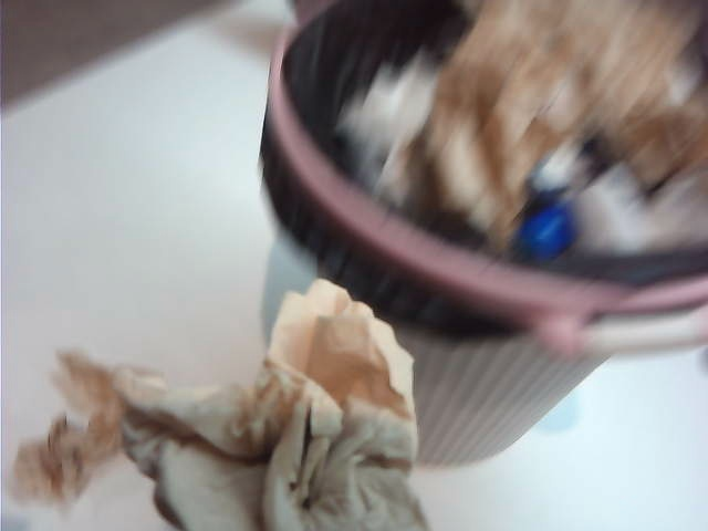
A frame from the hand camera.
Q: Please compute the straight-line distance between the surface at (410, 220) and the surface at (445, 433).
A: 27.3 centimeters
B: 18.5 centimeters
A: B
Q: Depth of the surface at (410, 220) from the viewer?
A: 18.6 centimeters
B: 5.2 centimeters
C: 9.9 centimeters
D: 35.2 centimeters
A: A
Q: What's the z-distance of the surface at (277, 75) from the camera?
A: 36.6 centimeters
B: 22.9 centimeters
A: B
